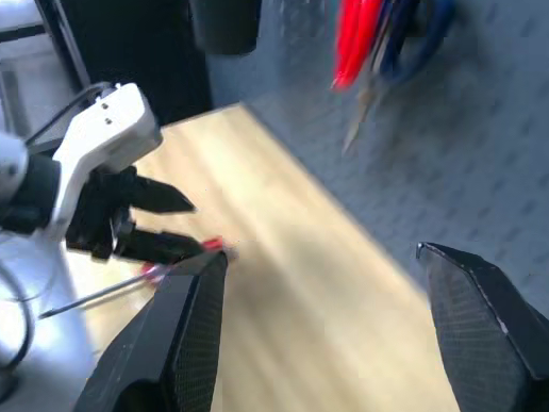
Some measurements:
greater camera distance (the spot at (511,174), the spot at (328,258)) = spot at (328,258)
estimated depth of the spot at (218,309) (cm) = 9.4
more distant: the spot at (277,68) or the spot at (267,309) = spot at (277,68)
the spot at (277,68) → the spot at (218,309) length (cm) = 44.0
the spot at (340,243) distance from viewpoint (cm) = 44.7
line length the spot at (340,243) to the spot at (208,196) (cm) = 17.2
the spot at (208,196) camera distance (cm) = 51.1
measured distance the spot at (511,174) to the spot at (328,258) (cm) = 21.5
